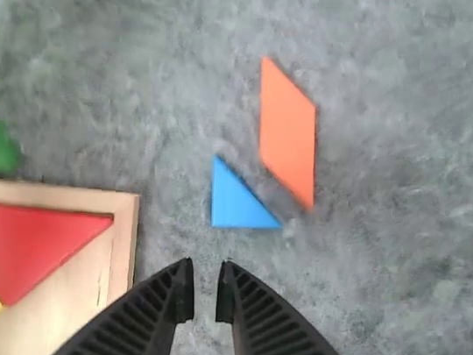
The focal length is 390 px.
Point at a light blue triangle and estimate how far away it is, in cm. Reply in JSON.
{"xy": [236, 208], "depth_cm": 18.9}
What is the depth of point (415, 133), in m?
0.193
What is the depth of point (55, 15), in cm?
19.9
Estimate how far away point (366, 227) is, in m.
0.195
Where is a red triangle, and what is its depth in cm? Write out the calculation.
Position in the image: (14, 245)
Edges: (12, 303), (23, 206)
Span in the image = √((23 − 12)² + (303 − 206)²) = 98 px
Actual span ≈ 4.7 cm
Distance = focal length × actual span ÷ span in the image = 390 × 4.7 ÷ 98 = 18.7 cm
